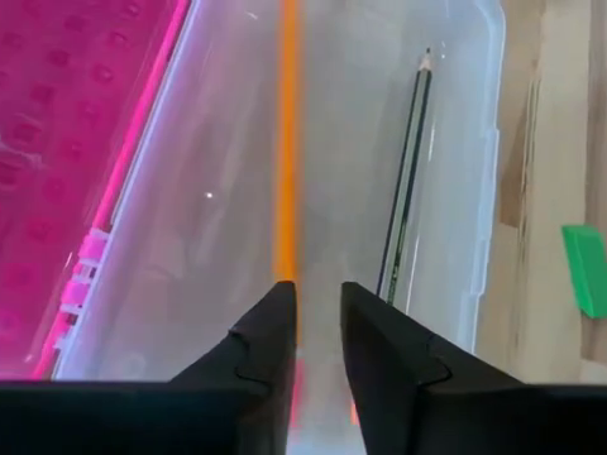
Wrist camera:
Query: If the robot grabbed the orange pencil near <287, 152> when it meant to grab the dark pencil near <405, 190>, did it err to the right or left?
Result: left
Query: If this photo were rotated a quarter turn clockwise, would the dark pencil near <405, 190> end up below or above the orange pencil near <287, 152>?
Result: below
